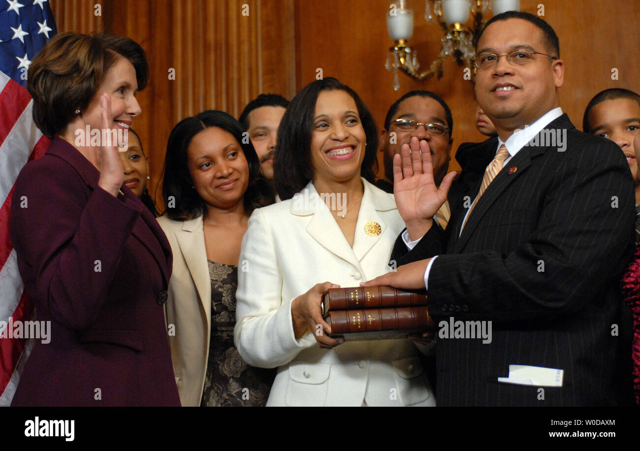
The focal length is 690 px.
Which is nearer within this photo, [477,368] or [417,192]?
[477,368]

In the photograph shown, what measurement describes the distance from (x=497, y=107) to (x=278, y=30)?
332cm

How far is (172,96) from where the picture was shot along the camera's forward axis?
4.78m

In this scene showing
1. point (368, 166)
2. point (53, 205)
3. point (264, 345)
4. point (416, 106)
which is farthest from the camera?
point (416, 106)

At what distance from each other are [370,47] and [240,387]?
305cm

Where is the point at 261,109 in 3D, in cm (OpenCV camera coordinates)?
(-34, -67, 401)

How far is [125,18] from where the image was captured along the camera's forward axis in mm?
4770

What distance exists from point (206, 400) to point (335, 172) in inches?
43.4

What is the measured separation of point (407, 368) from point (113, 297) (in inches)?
41.5

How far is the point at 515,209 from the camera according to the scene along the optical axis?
2.06m

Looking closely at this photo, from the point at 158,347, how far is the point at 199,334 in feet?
2.45

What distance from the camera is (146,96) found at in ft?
15.6

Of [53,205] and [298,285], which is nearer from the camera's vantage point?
[53,205]

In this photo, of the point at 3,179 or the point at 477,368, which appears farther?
the point at 3,179

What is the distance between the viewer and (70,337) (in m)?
2.02

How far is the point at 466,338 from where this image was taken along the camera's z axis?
206 cm

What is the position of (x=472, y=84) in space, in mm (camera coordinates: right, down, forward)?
(1011, -933, 4598)

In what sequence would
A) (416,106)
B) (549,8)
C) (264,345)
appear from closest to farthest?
(264,345)
(416,106)
(549,8)

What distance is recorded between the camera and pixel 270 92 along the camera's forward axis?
16.7 feet

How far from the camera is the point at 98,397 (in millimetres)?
2002

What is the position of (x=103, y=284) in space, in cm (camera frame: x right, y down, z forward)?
(-59, 16, 188)

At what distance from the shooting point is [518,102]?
223 centimetres
